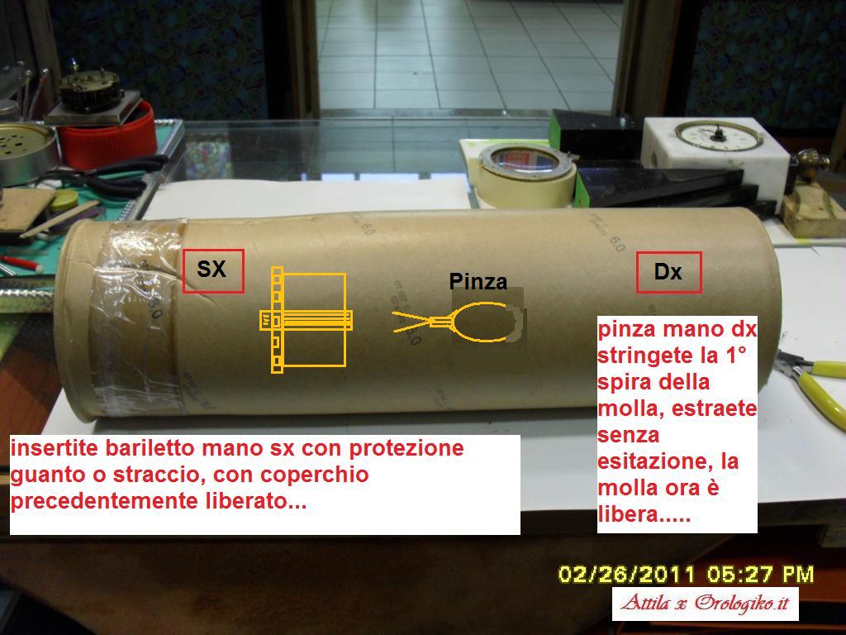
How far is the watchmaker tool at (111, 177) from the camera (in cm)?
97.2
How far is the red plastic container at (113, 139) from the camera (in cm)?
100.9
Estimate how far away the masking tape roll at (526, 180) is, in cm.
99.3
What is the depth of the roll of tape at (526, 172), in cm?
99.3
